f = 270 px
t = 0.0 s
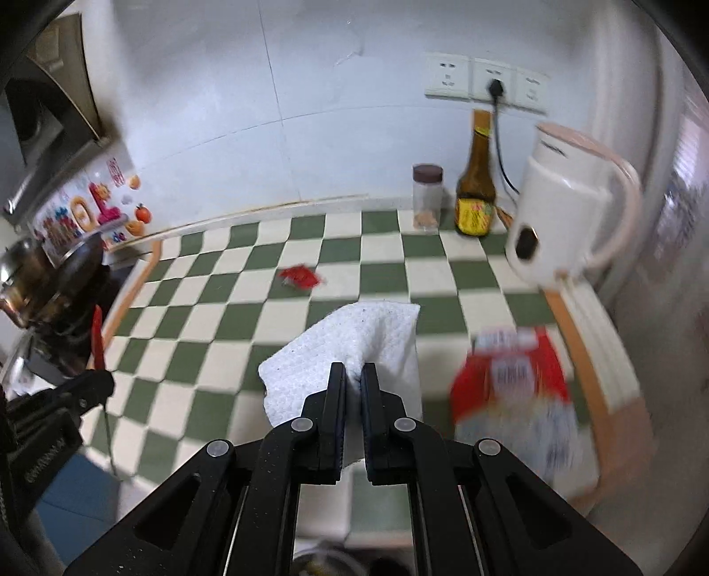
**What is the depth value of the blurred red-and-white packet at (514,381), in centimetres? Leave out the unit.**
28.1

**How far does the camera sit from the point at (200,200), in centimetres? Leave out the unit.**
52.3

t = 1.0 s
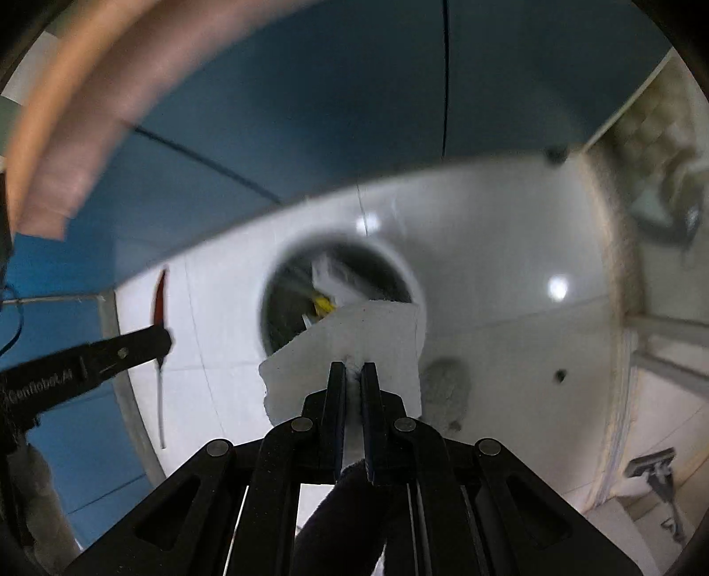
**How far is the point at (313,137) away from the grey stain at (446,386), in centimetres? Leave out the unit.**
54.1

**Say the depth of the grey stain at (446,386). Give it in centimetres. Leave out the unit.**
56.0

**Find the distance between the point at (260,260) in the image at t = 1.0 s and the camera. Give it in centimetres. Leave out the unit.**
66.4

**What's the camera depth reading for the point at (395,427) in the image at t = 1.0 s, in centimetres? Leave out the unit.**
7.7

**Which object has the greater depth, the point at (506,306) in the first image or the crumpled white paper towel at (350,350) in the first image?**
point at (506,306) in the first image

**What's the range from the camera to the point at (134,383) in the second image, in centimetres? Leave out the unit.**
87.2

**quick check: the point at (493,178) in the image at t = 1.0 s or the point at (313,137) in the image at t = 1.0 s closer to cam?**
point at (313,137) in the image at t = 1.0 s

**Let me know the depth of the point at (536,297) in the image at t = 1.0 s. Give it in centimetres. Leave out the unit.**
50.3

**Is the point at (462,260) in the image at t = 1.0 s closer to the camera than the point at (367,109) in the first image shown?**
No

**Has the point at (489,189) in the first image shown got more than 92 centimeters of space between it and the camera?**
No

